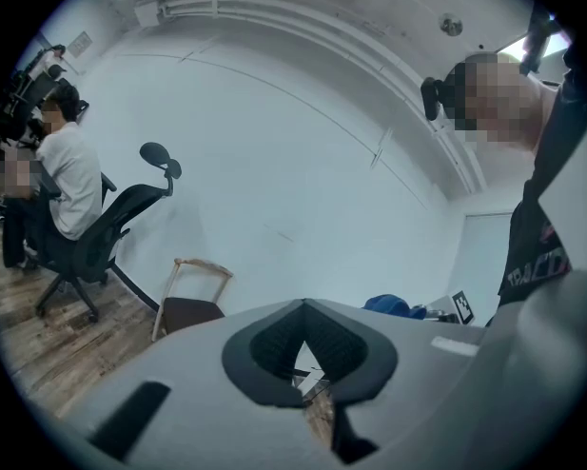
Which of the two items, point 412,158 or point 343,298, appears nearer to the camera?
point 343,298

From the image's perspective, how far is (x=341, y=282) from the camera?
111.5 cm

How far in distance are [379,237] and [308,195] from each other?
745 mm

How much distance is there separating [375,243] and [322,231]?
1.716 feet

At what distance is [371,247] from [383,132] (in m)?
1.271

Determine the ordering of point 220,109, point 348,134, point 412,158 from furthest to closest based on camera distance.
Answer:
point 412,158, point 348,134, point 220,109

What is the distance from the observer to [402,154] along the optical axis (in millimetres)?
1258

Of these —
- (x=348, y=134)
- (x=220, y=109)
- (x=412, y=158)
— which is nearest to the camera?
(x=220, y=109)

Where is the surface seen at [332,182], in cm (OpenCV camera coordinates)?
(31.2, -42.5, 109.0)

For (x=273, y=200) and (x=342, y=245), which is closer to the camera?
(x=273, y=200)

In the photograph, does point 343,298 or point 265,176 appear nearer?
point 265,176

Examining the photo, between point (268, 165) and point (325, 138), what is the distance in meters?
0.561

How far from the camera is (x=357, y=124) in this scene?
44.79 inches

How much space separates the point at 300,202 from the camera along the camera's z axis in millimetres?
1041

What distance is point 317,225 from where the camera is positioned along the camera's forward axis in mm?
1068

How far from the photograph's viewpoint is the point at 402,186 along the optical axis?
124.8 cm

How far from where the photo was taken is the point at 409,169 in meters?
1.275

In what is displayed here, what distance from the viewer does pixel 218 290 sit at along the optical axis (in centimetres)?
93.5

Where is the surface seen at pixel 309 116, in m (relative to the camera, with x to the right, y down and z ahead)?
(0.136, -1.045, 1.045)

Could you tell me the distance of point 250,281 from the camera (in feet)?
3.220

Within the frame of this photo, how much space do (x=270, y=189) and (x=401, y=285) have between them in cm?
159.6

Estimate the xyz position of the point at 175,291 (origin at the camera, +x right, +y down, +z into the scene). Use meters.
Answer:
(-0.884, 0.426, 0.871)

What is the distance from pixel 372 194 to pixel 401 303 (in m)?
1.243
